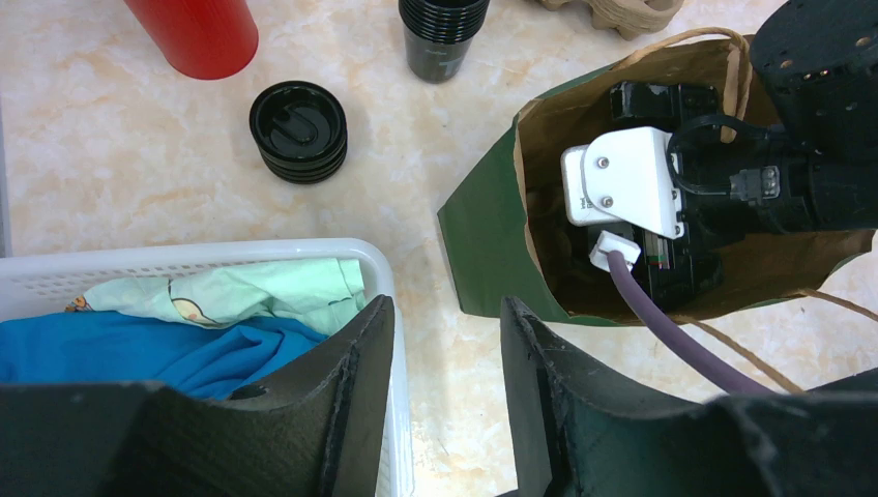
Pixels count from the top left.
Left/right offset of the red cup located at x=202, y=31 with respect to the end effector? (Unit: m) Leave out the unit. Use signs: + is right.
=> -0.239
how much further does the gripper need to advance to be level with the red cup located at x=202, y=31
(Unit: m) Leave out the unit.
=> 0.360
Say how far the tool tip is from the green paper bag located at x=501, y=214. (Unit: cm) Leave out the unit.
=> 14.3
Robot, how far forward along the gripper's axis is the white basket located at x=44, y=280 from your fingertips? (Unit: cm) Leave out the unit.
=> 12.2
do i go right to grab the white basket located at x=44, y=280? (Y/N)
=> N
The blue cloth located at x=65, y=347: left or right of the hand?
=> left
